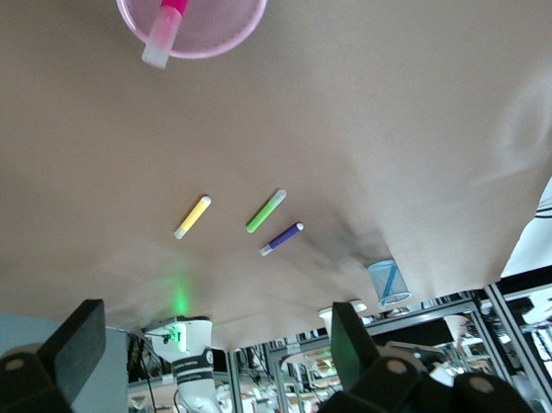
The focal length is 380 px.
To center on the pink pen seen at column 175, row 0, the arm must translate left.
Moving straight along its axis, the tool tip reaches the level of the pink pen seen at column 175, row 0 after 8.6 centimetres.
